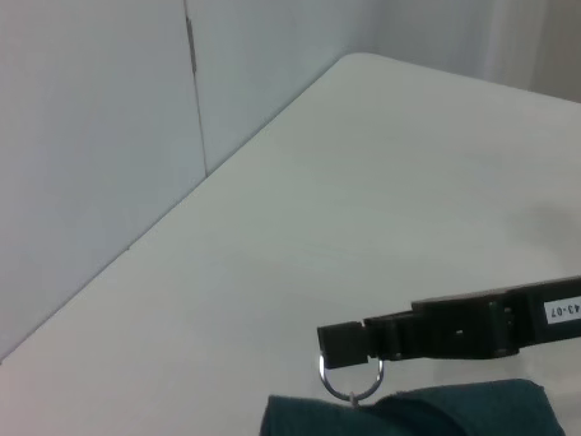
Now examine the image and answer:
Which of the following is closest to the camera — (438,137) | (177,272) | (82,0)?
(82,0)

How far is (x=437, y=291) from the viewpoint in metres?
0.573

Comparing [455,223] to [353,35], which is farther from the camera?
[353,35]

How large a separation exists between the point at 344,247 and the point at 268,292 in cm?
7.6

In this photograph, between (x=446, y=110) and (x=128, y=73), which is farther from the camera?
(x=446, y=110)

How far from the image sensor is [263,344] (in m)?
0.535

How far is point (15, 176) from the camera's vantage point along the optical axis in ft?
1.546

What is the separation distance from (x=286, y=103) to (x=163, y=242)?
8.29 inches

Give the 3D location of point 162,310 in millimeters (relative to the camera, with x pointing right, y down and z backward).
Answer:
(-92, 67, -557)

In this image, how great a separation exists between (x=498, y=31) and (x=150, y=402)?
0.961 metres

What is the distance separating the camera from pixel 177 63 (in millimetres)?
572

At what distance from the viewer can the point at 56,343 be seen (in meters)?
0.533

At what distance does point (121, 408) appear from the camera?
0.495 m

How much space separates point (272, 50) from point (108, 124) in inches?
8.14

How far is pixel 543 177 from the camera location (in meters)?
0.675

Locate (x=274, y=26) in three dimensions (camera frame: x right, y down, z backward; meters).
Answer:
(-0.014, -0.167, -0.672)

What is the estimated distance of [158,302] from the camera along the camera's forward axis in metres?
0.562

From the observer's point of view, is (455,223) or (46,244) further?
(455,223)

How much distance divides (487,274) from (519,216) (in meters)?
0.077

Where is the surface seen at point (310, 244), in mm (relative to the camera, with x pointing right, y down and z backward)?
(16, 21, -611)

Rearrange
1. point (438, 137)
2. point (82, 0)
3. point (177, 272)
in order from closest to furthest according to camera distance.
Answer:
point (82, 0) < point (177, 272) < point (438, 137)

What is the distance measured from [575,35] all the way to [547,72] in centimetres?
7.9

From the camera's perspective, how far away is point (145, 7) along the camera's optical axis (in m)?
0.518
